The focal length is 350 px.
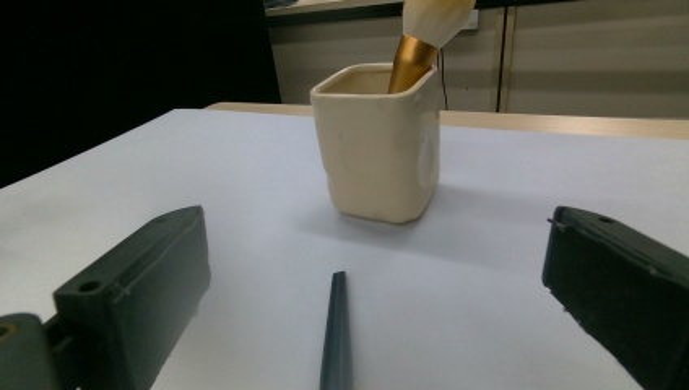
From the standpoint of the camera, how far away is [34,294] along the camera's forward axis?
0.280m

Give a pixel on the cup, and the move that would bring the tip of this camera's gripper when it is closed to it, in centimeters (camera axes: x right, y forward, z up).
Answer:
(377, 147), offset (1.5, 13.3, 3.9)

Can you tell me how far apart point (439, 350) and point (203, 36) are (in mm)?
1353

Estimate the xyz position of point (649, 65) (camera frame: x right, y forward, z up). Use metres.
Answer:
(1.014, 1.164, 0.426)

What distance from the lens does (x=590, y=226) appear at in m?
0.070

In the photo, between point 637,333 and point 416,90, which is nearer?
point 637,333

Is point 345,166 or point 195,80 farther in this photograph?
point 195,80

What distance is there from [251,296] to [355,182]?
0.112 metres

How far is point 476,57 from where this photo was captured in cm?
139.3

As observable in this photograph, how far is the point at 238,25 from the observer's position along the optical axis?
4.325ft

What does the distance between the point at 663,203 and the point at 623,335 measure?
0.274 metres

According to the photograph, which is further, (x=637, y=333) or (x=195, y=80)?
(x=195, y=80)

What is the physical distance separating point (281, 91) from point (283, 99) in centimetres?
4.4

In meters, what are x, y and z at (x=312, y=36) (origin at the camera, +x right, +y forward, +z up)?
(-0.142, 1.621, 0.726)

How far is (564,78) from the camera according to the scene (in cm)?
129.9

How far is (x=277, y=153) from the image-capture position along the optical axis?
437 millimetres

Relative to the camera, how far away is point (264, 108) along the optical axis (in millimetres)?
679

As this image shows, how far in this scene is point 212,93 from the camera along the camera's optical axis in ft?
4.307

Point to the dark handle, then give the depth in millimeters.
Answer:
(335, 337), 195 millimeters
